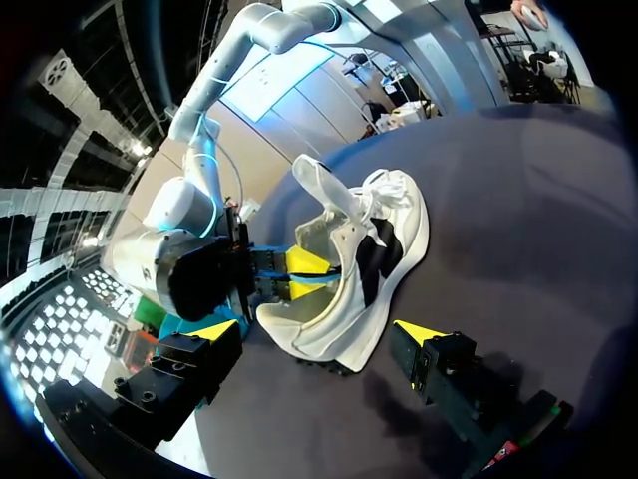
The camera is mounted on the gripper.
[request] what is distance of the spot at 399,306 to the camera
Give it in meters.
[reply] approx. 0.223m
[request] what is distance of the spot at 428,394 to the camera
Give it in meters.
[reply] approx. 0.057m
[request] what is distance of the spot at 361,384 to the camera
Give it in meters.
[reply] approx. 0.191m
[request] what is distance of the spot at 264,186 to the camera
Give it in meters.
[reply] approx. 2.185m
[request] what is distance of the spot at 309,400 to the camera
Give it in meters.
[reply] approx. 0.217m
[request] what is distance of the spot at 354,385 to the camera
Give it in meters.
[reply] approx. 0.195m
